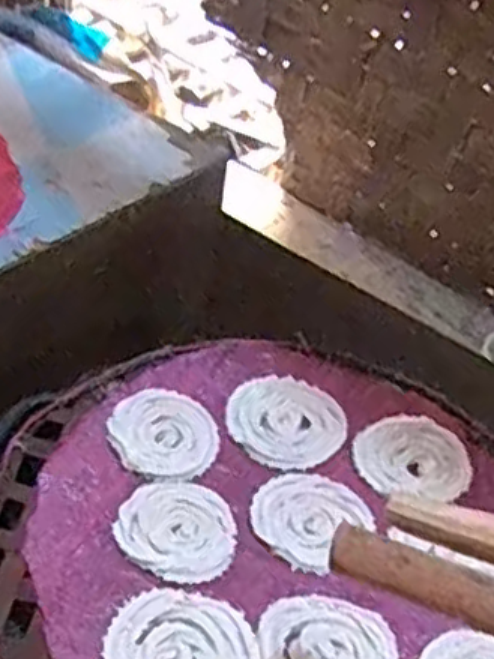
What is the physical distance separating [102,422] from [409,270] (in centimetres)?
51.5

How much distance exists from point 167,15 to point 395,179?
57.9 centimetres

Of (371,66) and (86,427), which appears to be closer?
(86,427)

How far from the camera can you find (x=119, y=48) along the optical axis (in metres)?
1.28

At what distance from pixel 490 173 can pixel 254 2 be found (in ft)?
1.12

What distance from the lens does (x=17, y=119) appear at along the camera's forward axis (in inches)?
34.32

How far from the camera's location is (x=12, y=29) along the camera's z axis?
1.30m

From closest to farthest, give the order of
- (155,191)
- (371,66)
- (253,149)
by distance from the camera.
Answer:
(155,191) < (371,66) < (253,149)

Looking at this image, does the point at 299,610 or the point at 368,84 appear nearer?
the point at 299,610

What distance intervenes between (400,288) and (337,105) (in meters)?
0.21

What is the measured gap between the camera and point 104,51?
4.225 feet

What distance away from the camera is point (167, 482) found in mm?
564

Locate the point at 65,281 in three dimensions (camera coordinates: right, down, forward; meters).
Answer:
(-0.156, -0.040, 0.733)

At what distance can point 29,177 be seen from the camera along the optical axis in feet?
2.57

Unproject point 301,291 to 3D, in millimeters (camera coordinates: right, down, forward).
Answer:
(52, -35, 868)

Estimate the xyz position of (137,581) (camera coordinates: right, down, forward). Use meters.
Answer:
(-0.066, 0.153, 0.503)

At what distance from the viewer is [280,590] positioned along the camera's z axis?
0.52 m

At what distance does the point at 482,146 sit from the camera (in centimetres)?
88.3

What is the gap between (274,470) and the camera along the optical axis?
1.944 feet

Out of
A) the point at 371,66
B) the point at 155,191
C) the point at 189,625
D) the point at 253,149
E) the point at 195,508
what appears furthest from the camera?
the point at 253,149

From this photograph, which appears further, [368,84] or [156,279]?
[368,84]

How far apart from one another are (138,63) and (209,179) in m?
0.49
